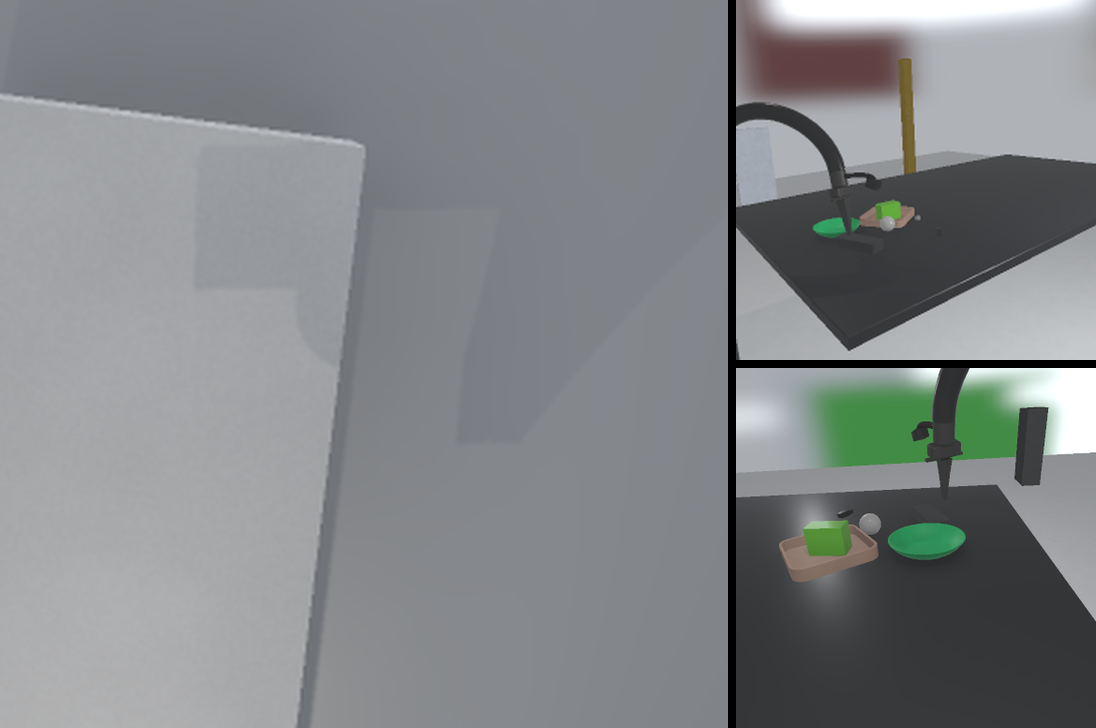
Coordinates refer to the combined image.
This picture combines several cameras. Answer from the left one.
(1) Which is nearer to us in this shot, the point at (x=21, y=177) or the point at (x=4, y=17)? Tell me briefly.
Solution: I'd say the point at (x=21, y=177).
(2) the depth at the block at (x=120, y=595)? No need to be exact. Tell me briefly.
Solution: Depth: 168 millimetres.
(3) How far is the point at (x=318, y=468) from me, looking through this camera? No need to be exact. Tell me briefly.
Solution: About 166 millimetres from the camera.
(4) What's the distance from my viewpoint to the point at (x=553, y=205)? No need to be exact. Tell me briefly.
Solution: 191 millimetres from the camera.
